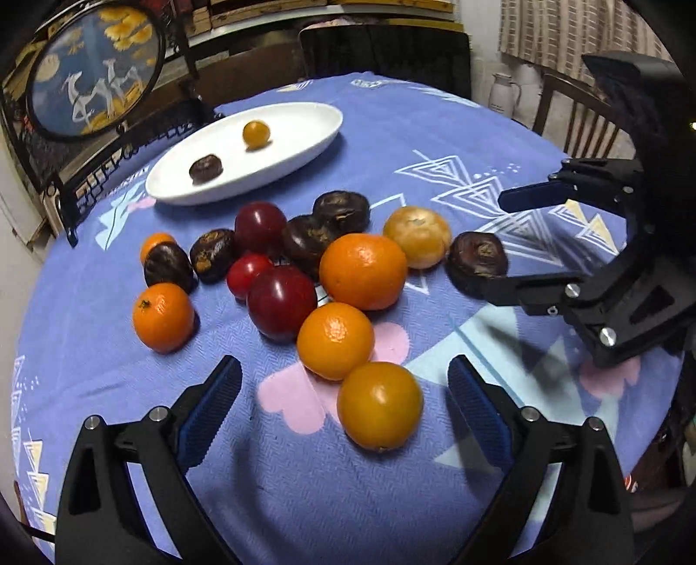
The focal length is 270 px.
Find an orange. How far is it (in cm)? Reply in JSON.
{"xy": [363, 269], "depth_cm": 12.4}
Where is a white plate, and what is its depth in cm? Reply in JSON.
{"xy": [303, 128], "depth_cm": 31.5}
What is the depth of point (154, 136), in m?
0.377
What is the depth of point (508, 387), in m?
0.113
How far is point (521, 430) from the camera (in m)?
0.058
